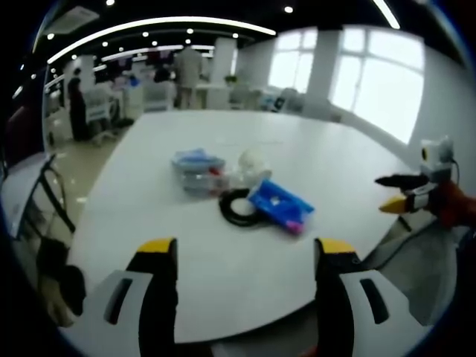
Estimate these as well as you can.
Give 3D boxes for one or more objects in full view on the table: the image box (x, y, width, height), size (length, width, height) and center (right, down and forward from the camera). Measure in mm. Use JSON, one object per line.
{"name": "blue plastic packet", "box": [248, 179, 67, 55], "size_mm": [129, 71, 49], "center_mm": [89, 63, 321]}

